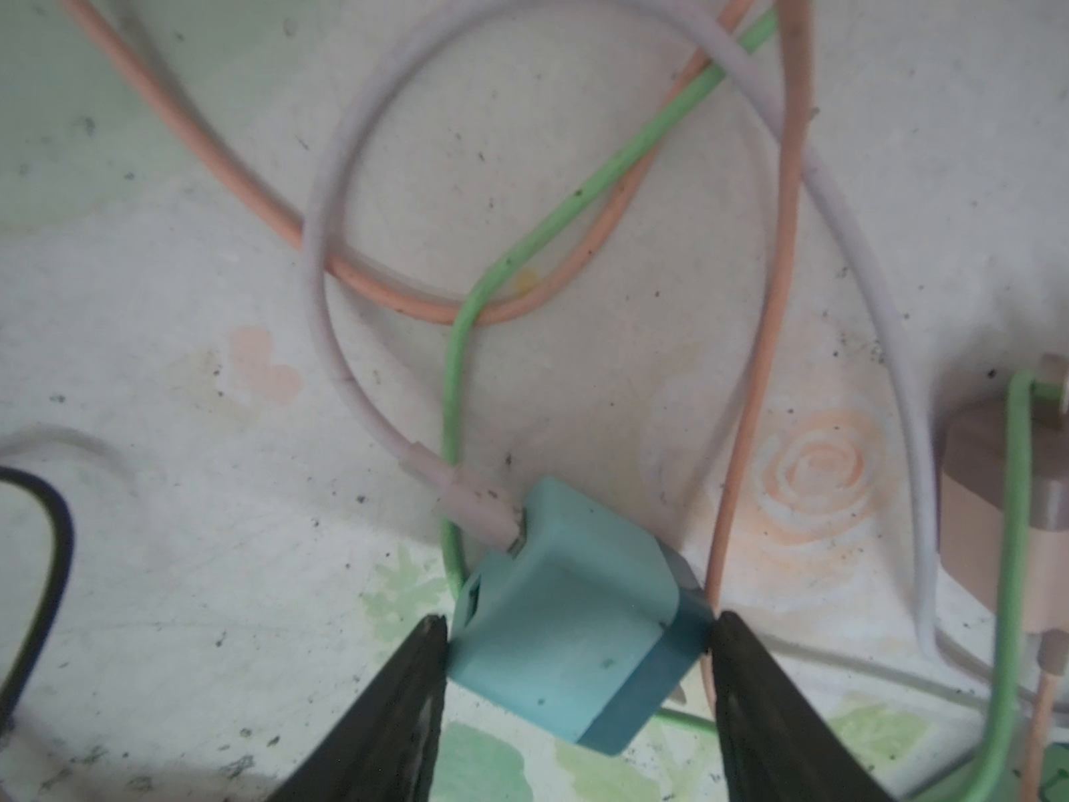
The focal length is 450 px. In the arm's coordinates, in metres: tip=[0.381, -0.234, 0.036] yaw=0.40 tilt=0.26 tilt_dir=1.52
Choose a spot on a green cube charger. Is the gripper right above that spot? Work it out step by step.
Green cube charger: at (581, 627)
Going straight down, the gripper lands at: (577, 646)
Error right in the picture: about 0.001 m
Error up in the picture: about 0.009 m
Picture right, in the arm's axes = (cos(yaw), sin(yaw)) = (cos(0.40), sin(0.40)) = (0.921, 0.389)
Picture up, in the arm's axes = (-sin(yaw), cos(yaw)) = (-0.389, 0.921)
Move = error right * picture right + error up * picture up = 0.001 * (0.921, 0.389) + 0.009 * (-0.389, 0.921) = (-0.003, 0.009) m
Goal = tip + move = (0.381, -0.234) + (-0.003, 0.009) = (0.378, -0.225) m
Length of the move = sqrt((-0.003)^2 + 0.009^2) = 0.009 m
Lined up (within 0.02 m)? 0.009 < 0.02, so yes
